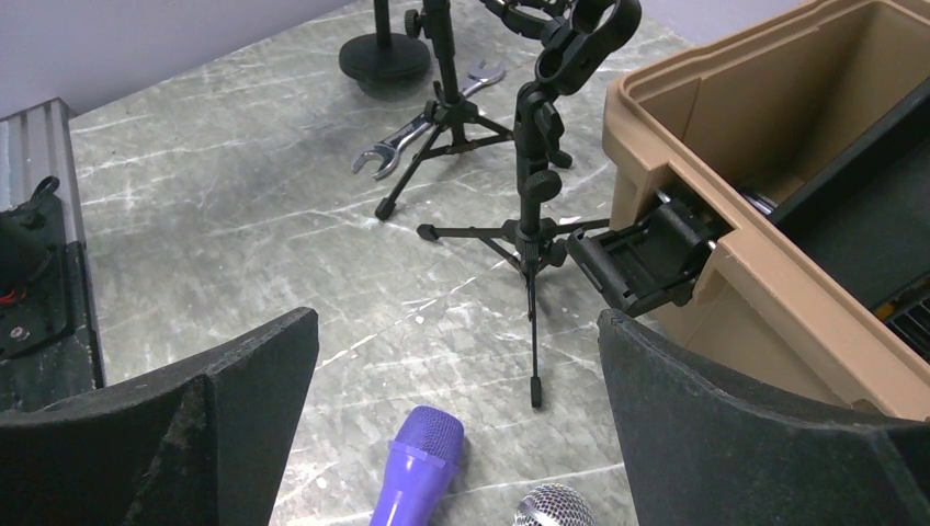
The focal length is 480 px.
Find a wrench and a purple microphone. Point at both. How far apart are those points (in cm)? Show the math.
Wrench: pixel (385, 150), depth ≈ 51.3 cm
Purple microphone: pixel (421, 468), depth ≈ 29.8 cm
Difference across the image ≈ 25.7 cm
Depth difference = 51.3 - 29.8 = 21.5 cm
Straight-line distance = √(difference across the image² + depth difference²) = √(25.7² + 21.5²) = 33.5 cm
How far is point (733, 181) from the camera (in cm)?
41.2
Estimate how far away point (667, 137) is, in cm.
25.1
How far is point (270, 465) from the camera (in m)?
0.116
